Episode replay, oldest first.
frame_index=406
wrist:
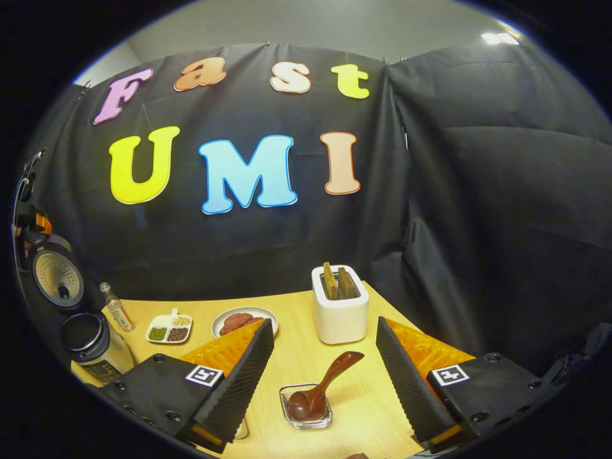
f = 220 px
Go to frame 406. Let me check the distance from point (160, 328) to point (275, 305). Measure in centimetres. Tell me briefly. Somewhere around 43.2 cm.
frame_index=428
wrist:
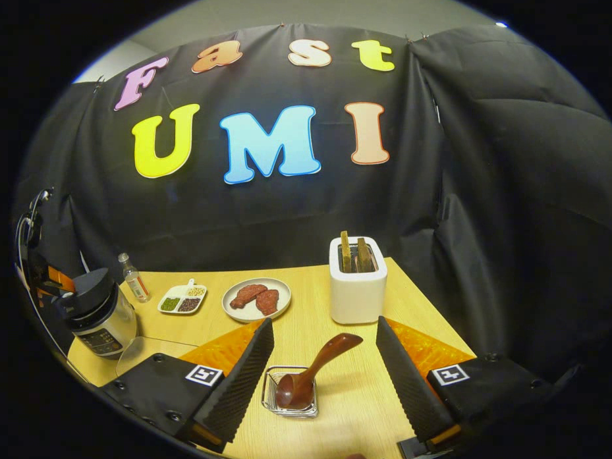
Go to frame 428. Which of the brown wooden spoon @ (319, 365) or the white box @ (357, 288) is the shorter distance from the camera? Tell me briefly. The brown wooden spoon, it seems.
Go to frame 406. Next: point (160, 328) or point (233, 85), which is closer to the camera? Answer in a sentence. Point (160, 328) is closer.
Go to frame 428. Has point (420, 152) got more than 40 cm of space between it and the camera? yes
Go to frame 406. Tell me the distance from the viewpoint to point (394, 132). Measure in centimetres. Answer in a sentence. I'd estimate 90.7 cm.
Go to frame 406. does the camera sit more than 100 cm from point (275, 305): no
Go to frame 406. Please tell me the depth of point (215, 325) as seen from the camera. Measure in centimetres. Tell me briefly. Maybe 53.6 cm.
